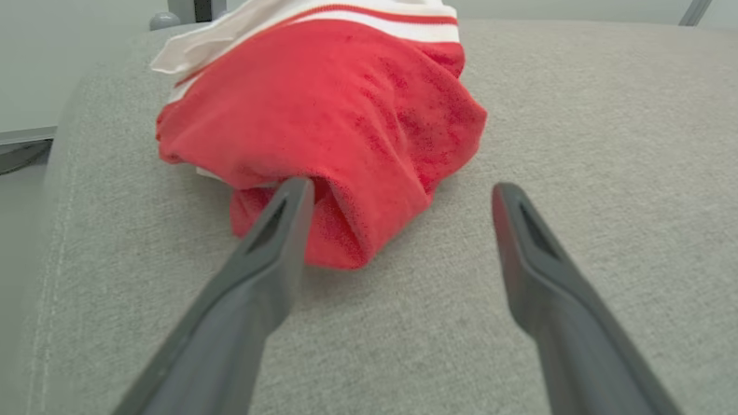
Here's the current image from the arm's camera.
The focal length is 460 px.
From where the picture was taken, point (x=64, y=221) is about 232 mm away.
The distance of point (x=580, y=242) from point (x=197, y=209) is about 182 mm.
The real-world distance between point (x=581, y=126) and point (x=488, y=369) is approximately 192 mm.
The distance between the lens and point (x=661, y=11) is 978 mm.
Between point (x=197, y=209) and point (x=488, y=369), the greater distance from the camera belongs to point (x=197, y=209).
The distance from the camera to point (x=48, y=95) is 627 mm.
